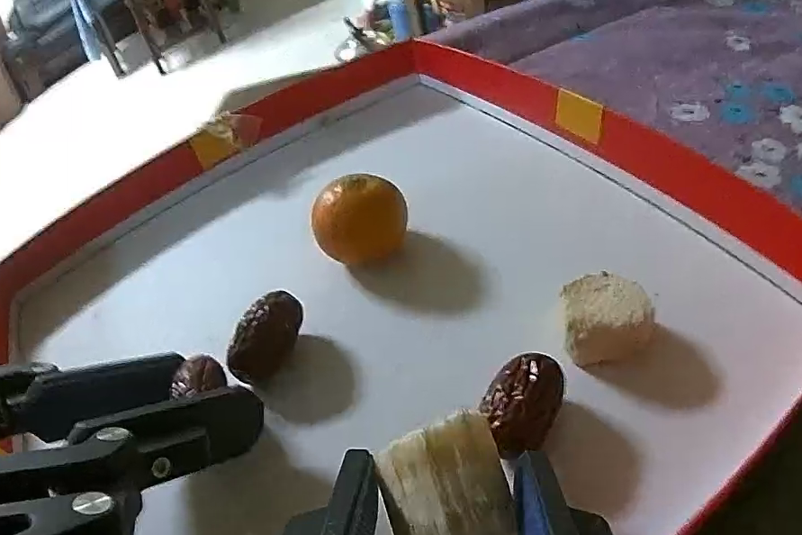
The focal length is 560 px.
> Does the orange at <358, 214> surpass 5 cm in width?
Nope
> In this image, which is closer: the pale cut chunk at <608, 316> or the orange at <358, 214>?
The pale cut chunk
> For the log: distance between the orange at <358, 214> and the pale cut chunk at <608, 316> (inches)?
3.4 in
